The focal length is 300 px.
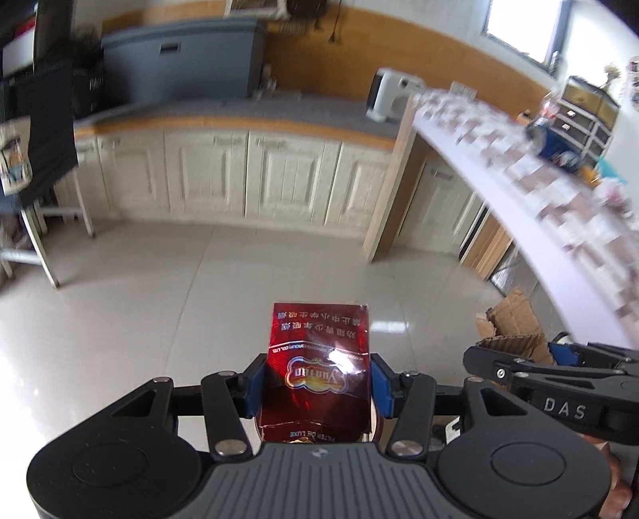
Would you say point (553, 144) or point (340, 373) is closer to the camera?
point (340, 373)

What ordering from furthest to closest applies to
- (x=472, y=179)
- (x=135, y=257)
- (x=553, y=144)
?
(x=135, y=257) → (x=472, y=179) → (x=553, y=144)

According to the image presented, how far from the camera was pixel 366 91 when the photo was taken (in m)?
1.305

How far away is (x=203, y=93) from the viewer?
974 mm

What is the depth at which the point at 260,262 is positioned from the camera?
114.4 centimetres

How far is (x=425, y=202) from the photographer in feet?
3.878

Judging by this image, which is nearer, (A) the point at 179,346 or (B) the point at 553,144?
(B) the point at 553,144

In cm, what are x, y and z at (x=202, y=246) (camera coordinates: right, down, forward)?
(-48.1, -18.8, 116.0)

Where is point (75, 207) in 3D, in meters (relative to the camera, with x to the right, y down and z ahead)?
(-1.140, -0.398, 1.008)

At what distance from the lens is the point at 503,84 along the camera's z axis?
46.35 inches

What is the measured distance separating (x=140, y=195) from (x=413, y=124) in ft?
3.739

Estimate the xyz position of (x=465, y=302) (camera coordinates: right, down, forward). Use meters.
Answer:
(0.638, 0.044, 1.187)

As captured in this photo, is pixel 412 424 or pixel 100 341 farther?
pixel 100 341

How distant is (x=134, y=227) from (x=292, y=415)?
139.7 cm

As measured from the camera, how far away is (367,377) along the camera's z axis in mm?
132

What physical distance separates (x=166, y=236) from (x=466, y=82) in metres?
1.762

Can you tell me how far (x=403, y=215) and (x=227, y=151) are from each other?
749 millimetres

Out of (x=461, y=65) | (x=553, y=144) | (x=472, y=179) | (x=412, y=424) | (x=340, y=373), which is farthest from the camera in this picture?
(x=461, y=65)

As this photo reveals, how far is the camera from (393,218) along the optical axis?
1.162 meters

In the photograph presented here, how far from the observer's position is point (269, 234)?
50.01 inches

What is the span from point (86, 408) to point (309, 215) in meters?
1.111

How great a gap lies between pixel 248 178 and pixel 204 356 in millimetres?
702

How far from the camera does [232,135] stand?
3.143 ft
